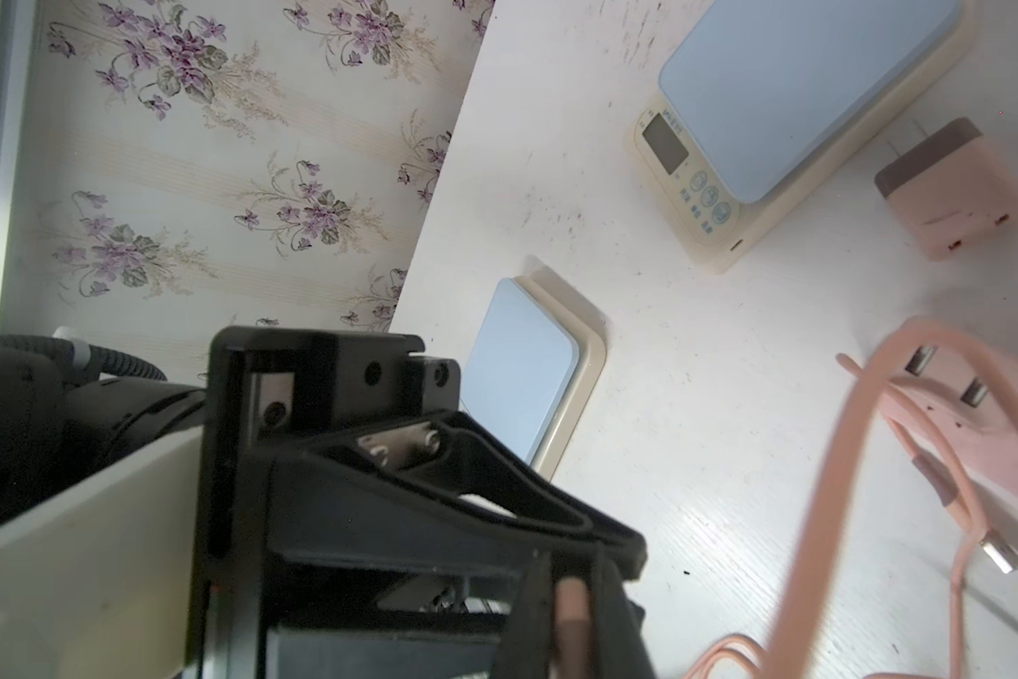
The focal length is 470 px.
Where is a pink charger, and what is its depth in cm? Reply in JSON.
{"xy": [949, 191], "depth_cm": 20.6}
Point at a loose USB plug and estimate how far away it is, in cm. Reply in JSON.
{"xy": [1001, 555], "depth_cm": 19.7}
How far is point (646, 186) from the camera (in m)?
0.36
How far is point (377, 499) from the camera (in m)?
0.10
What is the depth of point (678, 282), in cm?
33.0
